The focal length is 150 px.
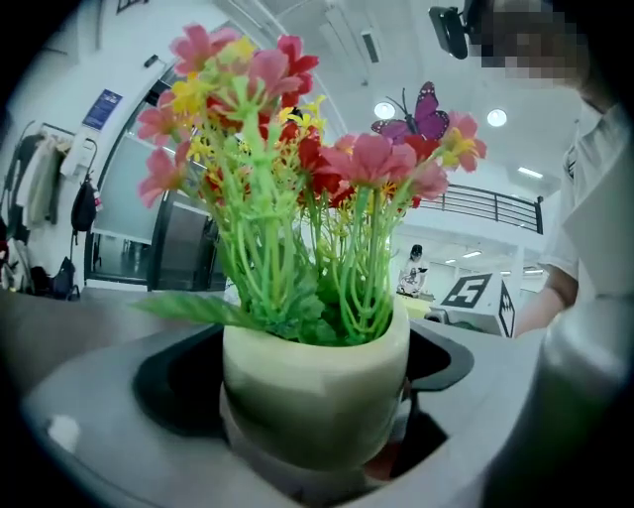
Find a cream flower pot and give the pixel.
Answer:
(315,382)

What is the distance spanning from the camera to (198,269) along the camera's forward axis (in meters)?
2.009

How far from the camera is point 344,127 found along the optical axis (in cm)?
355.7

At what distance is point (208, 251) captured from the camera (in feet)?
6.904

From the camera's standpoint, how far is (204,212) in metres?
1.932

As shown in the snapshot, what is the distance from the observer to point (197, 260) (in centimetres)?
197.5

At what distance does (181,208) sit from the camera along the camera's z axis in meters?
1.633

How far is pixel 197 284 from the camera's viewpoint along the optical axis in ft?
6.638
